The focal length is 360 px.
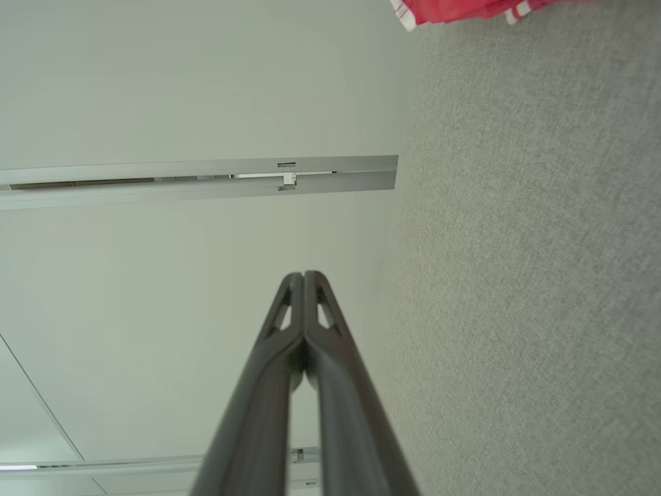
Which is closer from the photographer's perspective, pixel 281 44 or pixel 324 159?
pixel 281 44

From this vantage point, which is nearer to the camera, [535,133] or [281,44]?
[535,133]

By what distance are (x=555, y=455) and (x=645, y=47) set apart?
180 millimetres

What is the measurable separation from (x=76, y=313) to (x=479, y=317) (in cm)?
90.5

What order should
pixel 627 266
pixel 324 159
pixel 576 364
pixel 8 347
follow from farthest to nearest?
pixel 8 347, pixel 324 159, pixel 576 364, pixel 627 266

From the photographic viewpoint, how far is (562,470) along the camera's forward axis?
0.598ft

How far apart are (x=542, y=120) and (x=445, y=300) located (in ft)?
0.48

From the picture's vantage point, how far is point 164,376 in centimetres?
96.5

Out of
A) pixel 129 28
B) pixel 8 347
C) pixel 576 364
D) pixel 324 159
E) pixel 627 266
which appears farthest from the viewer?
pixel 8 347

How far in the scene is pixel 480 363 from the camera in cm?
24.6

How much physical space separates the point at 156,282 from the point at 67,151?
0.32 m

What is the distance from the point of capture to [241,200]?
72.6cm

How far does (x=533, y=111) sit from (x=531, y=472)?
18.9 cm

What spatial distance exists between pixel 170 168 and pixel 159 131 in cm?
6.9

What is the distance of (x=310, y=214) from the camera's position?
0.77 metres

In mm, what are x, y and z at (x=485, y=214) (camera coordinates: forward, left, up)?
(233, -94, 20)

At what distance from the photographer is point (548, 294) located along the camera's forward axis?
0.610 feet

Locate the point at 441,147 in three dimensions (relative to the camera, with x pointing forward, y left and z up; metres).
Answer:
(0.290, -0.085, 0.077)

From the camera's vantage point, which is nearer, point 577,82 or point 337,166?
point 577,82

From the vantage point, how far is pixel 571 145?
169 millimetres

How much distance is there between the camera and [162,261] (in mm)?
767

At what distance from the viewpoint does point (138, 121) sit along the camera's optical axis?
24.48 inches

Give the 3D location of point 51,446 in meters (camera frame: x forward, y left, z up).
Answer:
(1.082, 0.921, -0.659)
